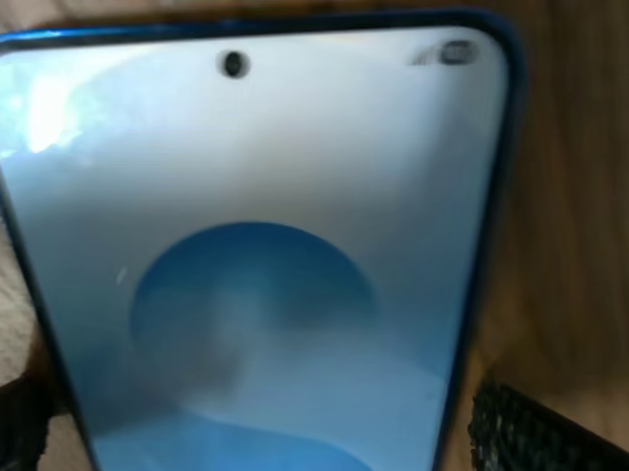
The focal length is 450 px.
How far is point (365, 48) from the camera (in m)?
0.061
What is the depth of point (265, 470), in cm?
9.9
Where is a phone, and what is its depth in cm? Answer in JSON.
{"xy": [245, 166], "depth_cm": 6.8}
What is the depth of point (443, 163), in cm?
6.8
